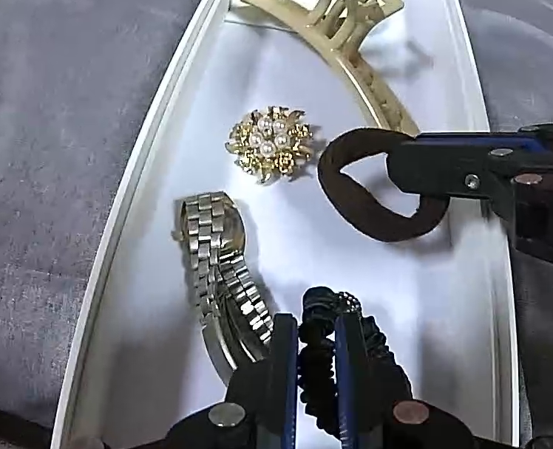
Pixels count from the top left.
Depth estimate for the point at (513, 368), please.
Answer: 12.9cm or so.
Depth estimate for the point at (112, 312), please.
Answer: The depth is 13.8cm.
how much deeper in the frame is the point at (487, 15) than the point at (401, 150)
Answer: 19.8cm.
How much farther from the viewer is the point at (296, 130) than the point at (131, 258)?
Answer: About 4.6cm further away.
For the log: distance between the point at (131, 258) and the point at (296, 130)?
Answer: My estimate is 9.2cm.
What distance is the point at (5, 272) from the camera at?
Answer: I'd say 15.8cm.
